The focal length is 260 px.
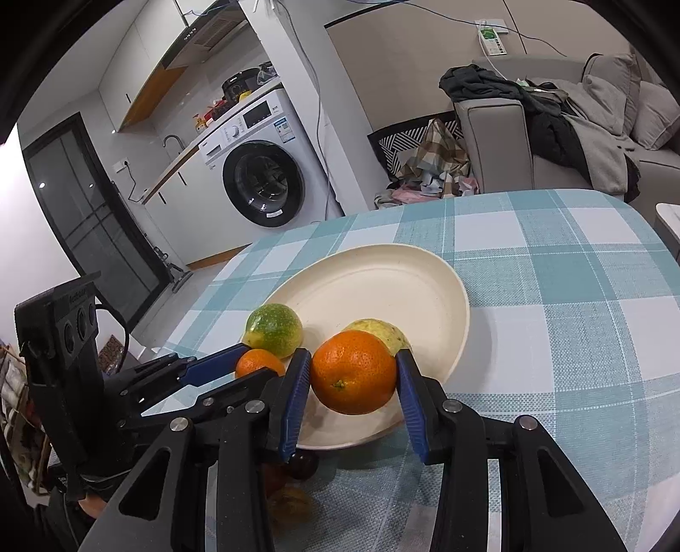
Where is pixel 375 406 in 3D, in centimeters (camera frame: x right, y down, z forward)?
(1.0, 4.9, 10.5)

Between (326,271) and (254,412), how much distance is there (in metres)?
0.211

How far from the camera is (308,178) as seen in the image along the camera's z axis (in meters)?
1.087

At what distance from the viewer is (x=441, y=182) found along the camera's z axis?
1174 mm

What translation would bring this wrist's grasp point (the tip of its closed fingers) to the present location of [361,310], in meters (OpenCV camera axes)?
(0.006, -0.021, 0.102)

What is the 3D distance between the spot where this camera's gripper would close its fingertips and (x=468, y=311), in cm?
8.0

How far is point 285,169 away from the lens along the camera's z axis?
1.041m

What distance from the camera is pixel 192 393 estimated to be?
240 mm

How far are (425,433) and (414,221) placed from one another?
11.44 inches

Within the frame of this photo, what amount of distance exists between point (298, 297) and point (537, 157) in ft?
2.665

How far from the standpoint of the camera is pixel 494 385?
0.138 metres

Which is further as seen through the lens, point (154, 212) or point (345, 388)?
point (154, 212)

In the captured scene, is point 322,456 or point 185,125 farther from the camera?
point 185,125

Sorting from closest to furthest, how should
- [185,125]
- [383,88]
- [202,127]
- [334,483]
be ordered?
[334,483] < [383,88] < [202,127] < [185,125]

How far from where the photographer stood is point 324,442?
138 mm

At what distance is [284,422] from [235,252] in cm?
187.9

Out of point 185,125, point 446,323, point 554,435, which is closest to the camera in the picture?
point 554,435

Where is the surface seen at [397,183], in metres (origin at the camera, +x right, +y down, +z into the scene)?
(0.259, -0.642, 1.405)

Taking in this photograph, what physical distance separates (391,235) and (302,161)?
3.004ft

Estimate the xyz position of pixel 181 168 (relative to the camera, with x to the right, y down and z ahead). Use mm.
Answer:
(-1120, -819, 1293)

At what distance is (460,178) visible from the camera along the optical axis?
3.471 feet

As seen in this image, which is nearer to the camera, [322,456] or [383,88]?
[322,456]

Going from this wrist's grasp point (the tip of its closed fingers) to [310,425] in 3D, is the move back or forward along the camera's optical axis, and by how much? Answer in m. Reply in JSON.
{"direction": "forward", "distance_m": 0.035}

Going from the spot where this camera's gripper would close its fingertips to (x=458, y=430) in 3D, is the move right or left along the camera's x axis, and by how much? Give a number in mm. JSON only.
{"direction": "right", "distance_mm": 30}

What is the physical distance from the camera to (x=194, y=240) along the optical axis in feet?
5.816

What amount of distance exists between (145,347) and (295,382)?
1735mm

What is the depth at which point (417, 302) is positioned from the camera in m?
0.209
